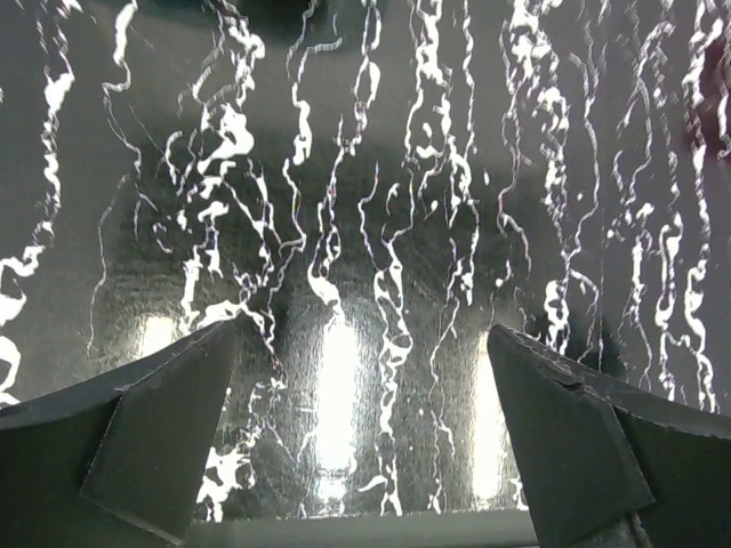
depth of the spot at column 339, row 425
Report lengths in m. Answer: 0.349
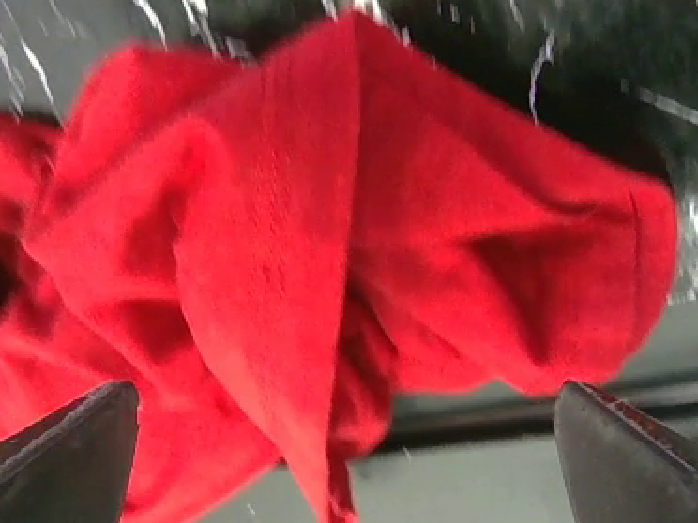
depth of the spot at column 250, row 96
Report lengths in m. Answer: 0.181
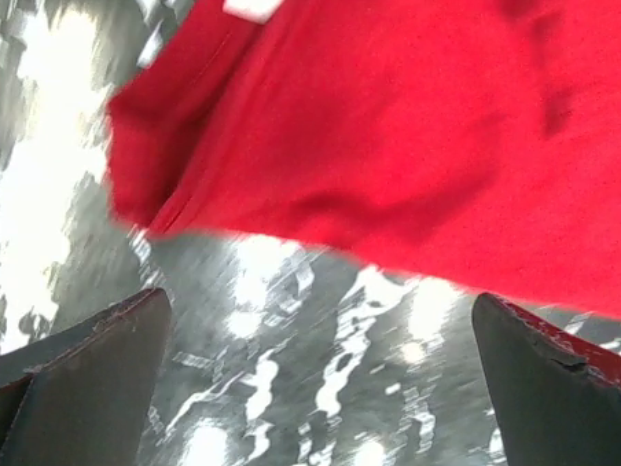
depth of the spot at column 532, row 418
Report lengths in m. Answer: 0.110
